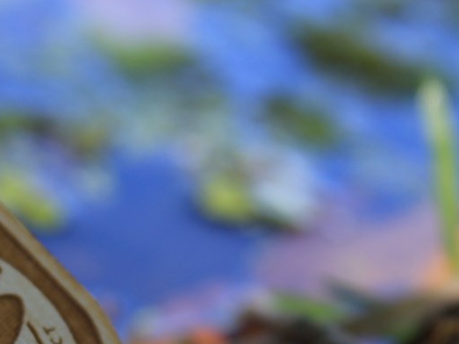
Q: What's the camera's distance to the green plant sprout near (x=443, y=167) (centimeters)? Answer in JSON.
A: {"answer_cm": 26.7}
